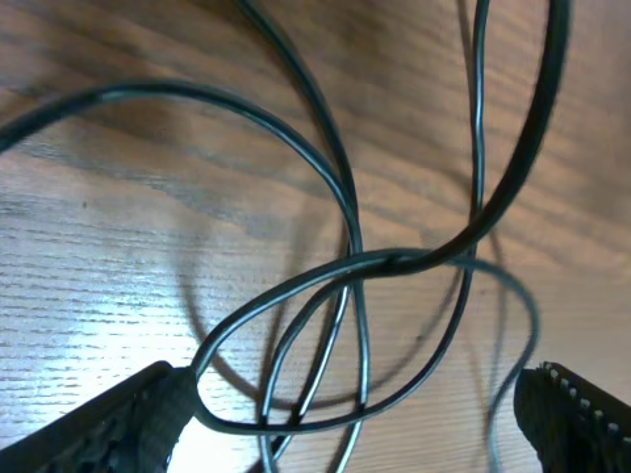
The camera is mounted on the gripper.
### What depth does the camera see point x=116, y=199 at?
14.5 centimetres

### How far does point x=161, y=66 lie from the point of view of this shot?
13.9 centimetres

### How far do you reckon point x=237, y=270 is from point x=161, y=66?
7.4 centimetres

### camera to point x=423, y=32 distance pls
16.7 centimetres

